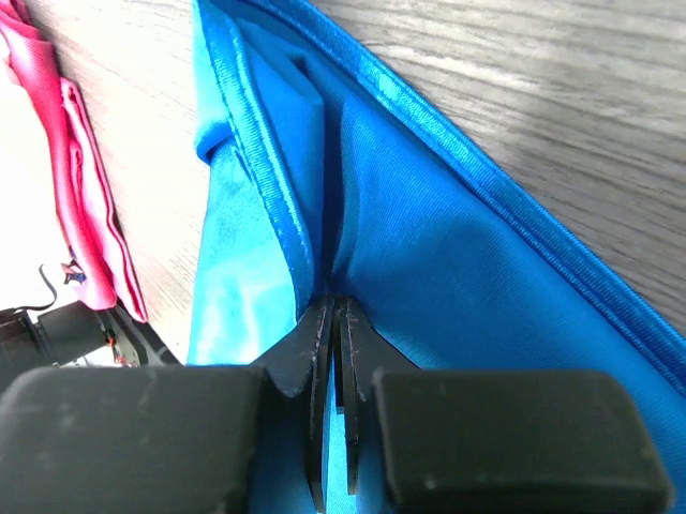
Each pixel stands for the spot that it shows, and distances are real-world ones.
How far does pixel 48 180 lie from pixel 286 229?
309 millimetres

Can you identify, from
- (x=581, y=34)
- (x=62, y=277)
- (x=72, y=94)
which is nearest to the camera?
(x=581, y=34)

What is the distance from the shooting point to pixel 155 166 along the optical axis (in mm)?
242

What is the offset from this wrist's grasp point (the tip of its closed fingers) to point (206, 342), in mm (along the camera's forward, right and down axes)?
(69, -69, 27)

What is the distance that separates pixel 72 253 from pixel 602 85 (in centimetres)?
42.2

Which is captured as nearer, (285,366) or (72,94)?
(285,366)

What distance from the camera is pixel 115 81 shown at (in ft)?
0.791

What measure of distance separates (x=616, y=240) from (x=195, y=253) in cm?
21.6

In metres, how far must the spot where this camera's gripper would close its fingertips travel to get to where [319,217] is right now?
0.039

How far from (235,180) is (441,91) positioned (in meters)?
0.082

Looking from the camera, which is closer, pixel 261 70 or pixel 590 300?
pixel 590 300

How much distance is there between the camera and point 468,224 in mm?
100

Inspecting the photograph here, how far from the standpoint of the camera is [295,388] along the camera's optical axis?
6.8cm

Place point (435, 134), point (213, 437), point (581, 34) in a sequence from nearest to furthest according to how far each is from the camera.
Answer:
point (213, 437) → point (581, 34) → point (435, 134)

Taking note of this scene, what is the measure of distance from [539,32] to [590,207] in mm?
36

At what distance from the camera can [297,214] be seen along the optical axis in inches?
4.57

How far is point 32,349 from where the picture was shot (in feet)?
1.387

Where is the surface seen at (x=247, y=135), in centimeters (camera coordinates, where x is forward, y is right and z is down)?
(11.4, -2.7, -3.3)

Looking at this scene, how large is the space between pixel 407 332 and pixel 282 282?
5.8 cm

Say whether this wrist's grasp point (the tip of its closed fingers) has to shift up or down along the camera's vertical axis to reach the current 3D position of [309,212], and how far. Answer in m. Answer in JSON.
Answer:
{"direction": "up", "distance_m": 0.031}

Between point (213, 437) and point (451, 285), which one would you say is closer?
point (213, 437)

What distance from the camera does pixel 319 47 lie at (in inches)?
4.66

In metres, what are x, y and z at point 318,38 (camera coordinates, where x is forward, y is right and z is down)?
(0.118, -0.007, -0.062)

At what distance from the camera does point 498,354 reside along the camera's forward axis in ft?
0.353

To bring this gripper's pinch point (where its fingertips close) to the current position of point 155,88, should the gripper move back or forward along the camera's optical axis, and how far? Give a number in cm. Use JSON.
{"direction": "forward", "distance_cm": 5.8}

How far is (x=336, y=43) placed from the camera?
11.5 centimetres

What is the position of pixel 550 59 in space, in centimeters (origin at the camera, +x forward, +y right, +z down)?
(8.1, 4.0, -3.8)
